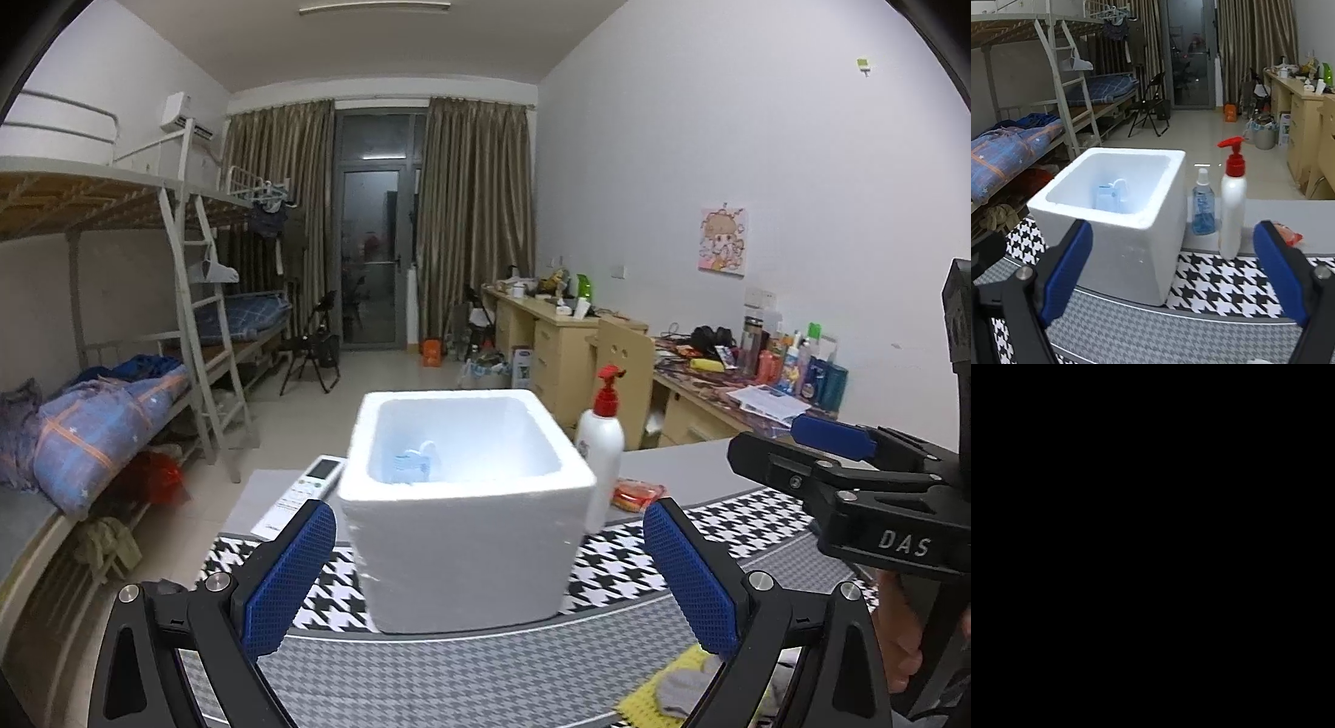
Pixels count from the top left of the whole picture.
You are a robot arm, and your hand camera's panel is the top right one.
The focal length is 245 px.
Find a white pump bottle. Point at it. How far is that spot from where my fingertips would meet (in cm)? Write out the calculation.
Where the fingertips would meet: pixel (1174, 224), depth ~ 12.9 cm
White pump bottle: pixel (1232, 205), depth ~ 32.4 cm
Forward = object depth - fingertip depth = 32.4 - 12.9 = 19.5 cm
Right of the fingertips ~ 8.1 cm
Down from the fingertips ~ 2.9 cm
Distance = sqrt(forward**2 + right**2 + down**2) = sqrt(19.5**2 + 8.1**2 + 2.9**2) = 21.3 cm
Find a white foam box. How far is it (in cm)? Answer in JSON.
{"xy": [1132, 256], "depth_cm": 25.0}
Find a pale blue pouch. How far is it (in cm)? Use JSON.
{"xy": [1110, 195], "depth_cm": 39.6}
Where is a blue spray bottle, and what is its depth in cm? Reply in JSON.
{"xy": [1204, 205], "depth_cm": 40.4}
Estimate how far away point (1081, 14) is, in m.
3.397
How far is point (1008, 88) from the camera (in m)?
2.230
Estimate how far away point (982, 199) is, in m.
1.016
